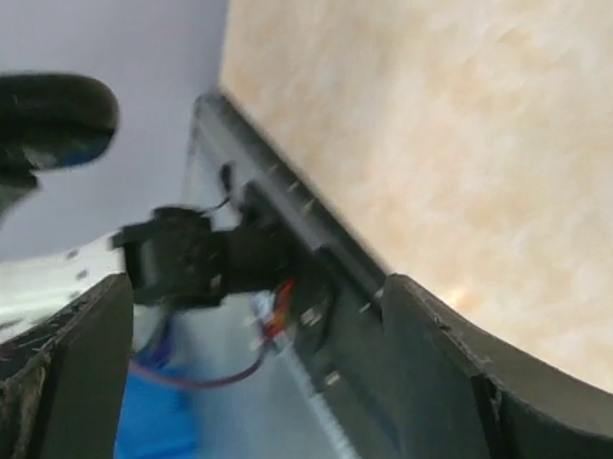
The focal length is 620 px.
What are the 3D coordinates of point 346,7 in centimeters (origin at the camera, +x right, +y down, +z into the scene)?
(3.1, -17.1, 47.4)

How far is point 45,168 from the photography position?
0.180 metres

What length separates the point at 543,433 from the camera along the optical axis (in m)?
0.066

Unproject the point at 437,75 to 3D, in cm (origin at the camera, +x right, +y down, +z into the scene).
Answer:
(8.1, -9.6, 38.8)

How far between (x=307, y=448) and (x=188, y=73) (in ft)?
1.560

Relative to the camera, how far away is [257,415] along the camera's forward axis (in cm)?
67.5

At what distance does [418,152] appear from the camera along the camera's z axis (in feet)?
1.347

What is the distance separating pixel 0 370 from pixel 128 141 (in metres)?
0.744

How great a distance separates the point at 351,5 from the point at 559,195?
0.237 m

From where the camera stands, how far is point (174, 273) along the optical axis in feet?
1.642

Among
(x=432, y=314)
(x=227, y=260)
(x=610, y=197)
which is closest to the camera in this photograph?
(x=432, y=314)

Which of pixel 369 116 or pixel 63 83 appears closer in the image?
pixel 63 83

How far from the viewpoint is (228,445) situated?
0.761 metres

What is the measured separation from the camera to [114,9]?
0.700m

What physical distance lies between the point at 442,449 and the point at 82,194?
774mm

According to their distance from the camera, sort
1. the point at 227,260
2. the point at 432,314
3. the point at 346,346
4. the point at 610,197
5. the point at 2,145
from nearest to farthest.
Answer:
1. the point at 432,314
2. the point at 2,145
3. the point at 610,197
4. the point at 346,346
5. the point at 227,260

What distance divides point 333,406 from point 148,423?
0.433 metres

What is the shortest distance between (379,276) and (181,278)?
159mm

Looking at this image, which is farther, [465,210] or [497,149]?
[465,210]

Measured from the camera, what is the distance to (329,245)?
526mm

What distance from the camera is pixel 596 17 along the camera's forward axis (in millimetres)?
287

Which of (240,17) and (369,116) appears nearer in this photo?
(369,116)

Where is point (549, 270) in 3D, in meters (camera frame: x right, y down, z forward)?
(0.123, 0.021, 0.323)
